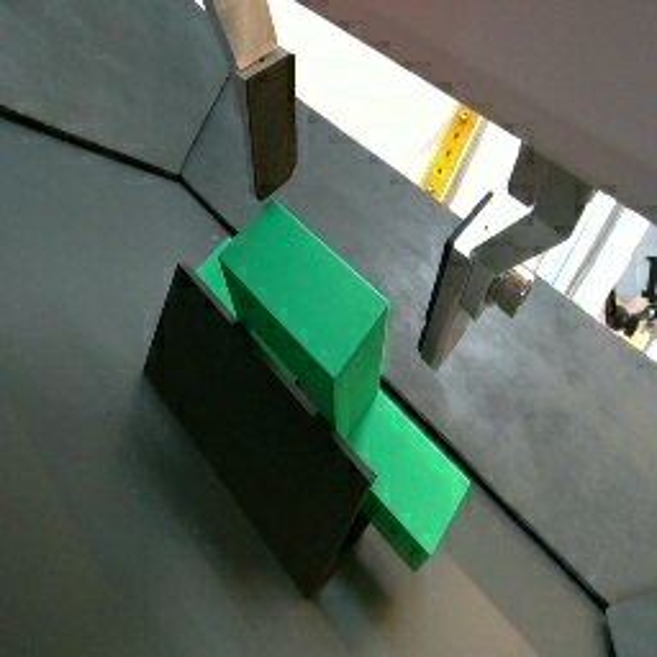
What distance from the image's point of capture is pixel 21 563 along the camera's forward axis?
11.5 cm

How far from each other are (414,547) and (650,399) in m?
0.340

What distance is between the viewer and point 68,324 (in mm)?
201

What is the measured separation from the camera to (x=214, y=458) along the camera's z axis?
18.5cm

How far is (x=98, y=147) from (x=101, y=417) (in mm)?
331

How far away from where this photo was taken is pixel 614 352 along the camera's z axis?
39.5 cm

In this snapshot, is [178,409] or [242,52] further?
[178,409]

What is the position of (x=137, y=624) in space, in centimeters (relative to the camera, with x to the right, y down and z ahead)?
(-5.5, 6.6, 12.0)

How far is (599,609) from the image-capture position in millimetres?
305

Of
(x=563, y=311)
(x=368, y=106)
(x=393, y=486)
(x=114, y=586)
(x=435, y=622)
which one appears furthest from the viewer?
(x=368, y=106)

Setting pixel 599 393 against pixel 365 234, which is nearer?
pixel 599 393

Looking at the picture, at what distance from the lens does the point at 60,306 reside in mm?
207

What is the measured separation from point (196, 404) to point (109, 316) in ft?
0.248

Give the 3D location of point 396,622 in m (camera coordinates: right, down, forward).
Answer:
(0.034, 0.098, 0.179)

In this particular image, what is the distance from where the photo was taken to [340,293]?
0.475ft

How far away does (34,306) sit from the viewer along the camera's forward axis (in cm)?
19.6

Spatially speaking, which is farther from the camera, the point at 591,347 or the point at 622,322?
the point at 622,322

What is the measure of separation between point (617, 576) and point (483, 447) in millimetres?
119

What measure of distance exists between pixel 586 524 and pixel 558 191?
330 mm

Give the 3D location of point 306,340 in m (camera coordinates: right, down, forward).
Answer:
(-0.005, 0.002, 0.139)

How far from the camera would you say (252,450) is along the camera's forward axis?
6.84 inches

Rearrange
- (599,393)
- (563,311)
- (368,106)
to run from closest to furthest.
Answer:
(599,393), (563,311), (368,106)

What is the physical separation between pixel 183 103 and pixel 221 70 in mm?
102
